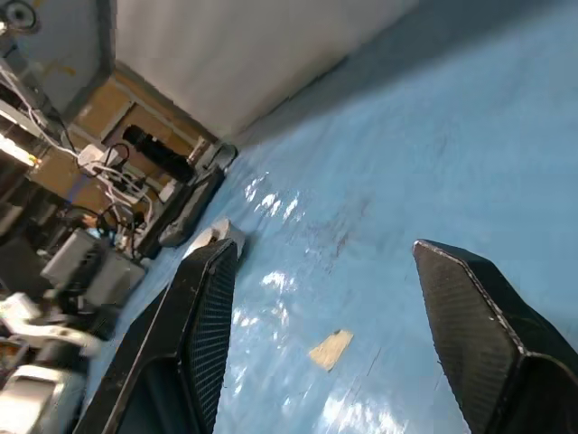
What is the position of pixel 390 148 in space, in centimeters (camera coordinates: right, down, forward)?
(7.8, -5.1, 26.3)

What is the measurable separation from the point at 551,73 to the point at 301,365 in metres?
0.210

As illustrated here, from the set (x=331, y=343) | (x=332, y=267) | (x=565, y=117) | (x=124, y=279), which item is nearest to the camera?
(x=565, y=117)

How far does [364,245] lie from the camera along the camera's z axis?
22.8 cm

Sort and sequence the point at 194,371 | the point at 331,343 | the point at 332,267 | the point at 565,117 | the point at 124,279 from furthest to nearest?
1. the point at 124,279
2. the point at 332,267
3. the point at 331,343
4. the point at 565,117
5. the point at 194,371

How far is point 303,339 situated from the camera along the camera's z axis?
0.738 feet

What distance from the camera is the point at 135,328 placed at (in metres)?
0.066

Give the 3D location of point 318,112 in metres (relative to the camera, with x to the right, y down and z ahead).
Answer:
(0.041, -0.131, 0.440)

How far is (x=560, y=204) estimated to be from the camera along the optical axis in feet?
0.470

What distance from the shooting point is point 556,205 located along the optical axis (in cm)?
14.4

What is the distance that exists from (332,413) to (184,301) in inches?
5.46

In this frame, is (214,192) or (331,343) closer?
(331,343)

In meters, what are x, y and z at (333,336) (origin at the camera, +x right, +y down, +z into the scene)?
(0.028, 0.068, 0.205)

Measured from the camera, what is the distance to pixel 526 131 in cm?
17.6

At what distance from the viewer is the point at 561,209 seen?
0.466ft

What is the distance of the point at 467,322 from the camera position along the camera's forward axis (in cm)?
7.4

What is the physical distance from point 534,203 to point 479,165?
0.138 ft

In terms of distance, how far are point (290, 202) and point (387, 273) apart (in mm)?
174

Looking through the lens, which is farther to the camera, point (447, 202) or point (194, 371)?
point (447, 202)

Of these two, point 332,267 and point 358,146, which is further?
point 358,146

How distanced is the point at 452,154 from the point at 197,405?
197 mm

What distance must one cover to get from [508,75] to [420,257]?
0.557 ft

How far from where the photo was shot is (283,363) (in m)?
0.228
